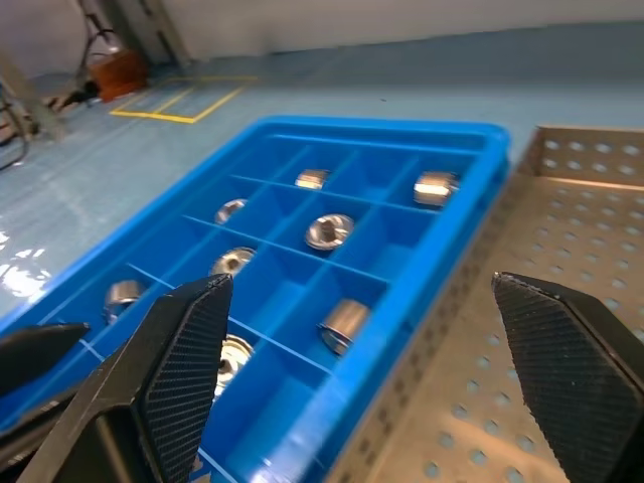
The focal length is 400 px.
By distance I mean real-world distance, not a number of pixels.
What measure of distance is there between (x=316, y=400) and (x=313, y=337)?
8.0 centimetres

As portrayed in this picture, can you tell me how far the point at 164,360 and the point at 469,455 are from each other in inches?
6.20

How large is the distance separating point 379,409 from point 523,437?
0.06 m

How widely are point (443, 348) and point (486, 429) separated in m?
0.04

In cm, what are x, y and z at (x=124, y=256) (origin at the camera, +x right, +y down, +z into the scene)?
(-14.0, 1.0, 28.4)

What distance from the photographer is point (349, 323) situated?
20.6 centimetres

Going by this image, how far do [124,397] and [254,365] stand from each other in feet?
0.48

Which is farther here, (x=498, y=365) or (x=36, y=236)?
(x=36, y=236)

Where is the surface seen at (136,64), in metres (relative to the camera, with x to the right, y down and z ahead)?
(-0.410, -0.399, 0.885)

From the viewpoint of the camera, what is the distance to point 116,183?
526 millimetres

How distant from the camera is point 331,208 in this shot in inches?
11.13

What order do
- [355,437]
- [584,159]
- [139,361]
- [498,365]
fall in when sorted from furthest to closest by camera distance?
[584,159], [498,365], [355,437], [139,361]

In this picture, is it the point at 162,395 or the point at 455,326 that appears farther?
the point at 455,326

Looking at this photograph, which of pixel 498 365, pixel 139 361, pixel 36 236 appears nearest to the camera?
pixel 139 361

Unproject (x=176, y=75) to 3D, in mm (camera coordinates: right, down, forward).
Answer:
(-315, -369, 875)

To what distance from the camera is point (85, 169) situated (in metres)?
0.60

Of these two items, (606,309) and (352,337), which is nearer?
(606,309)

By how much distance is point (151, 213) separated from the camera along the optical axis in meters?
0.30

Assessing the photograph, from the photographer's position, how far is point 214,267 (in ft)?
0.88

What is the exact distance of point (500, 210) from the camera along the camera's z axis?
0.798 ft

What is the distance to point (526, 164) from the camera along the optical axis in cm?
26.7

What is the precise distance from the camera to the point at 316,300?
0.23 m

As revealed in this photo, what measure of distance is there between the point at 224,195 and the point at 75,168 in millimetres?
414
